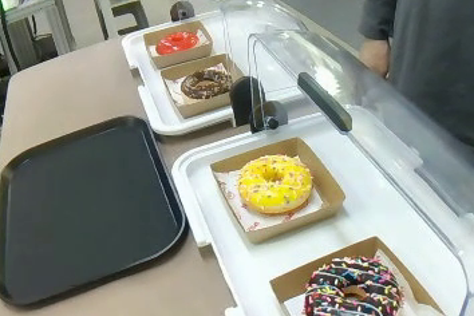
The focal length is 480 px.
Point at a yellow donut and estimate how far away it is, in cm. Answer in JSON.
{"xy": [276, 185], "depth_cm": 58.1}
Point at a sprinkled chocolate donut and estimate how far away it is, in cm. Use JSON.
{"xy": [352, 300], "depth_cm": 44.4}
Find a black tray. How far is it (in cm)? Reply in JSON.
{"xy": [91, 212], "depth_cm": 62.4}
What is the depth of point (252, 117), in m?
0.679
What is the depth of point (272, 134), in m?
0.687
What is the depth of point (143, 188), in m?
0.651
